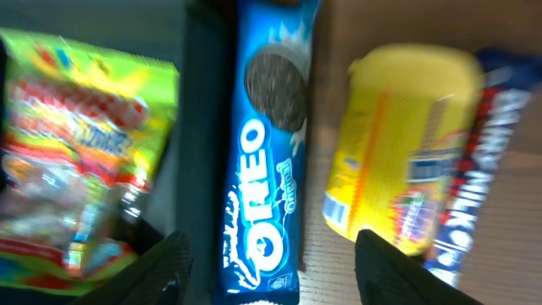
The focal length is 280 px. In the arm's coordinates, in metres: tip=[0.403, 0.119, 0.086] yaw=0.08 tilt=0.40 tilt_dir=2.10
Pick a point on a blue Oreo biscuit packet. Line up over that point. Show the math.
Blue Oreo biscuit packet: pixel (266, 162)
Going straight down, the gripper lands at: (289, 204)
Offset right in the picture ≈ -0.011 m
Offset up in the picture ≈ 0.025 m
Picture right, in the arm's axes = (cos(yaw), sin(yaw)) = (cos(0.08), sin(0.08)) = (0.997, 0.080)
Picture up, in the arm's axes = (-sin(yaw), cos(yaw)) = (-0.080, 0.997)
Move = offset right × picture right + offset up × picture up = -0.011 × (0.997, 0.080) + 0.025 × (-0.080, 0.997) = (-0.013, 0.024) m
Target = tip + move = (0.403, 0.119) + (-0.013, 0.024) = (0.390, 0.143) m
Distance to move = √((-0.013)² + 0.024²) = 0.027 m
Lined up before moving (within 0.02 m)? 0.027 ≥ 0.02, so no
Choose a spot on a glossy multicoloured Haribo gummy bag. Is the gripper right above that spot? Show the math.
Glossy multicoloured Haribo gummy bag: pixel (91, 96)
Going straight down, the gripper lands at: (289, 204)
Offset right in the picture ≈ -0.147 m
Offset up in the picture ≈ 0.067 m
Picture right, in the arm's axes = (cos(yaw), sin(yaw)) = (cos(0.08), sin(0.08)) = (0.997, 0.080)
Picture up, in the arm's axes = (-sin(yaw), cos(yaw)) = (-0.080, 0.997)
Move = offset right × picture right + offset up × picture up = -0.147 × (0.997, 0.080) + 0.067 × (-0.080, 0.997) = (-0.152, 0.055) m
Target = tip + move = (0.403, 0.119) + (-0.152, 0.055) = (0.251, 0.174) m
Distance to move = √((-0.152)² + 0.055²) = 0.162 m
Lined up (within 0.02 m)? 0.162 ≥ 0.02, so no
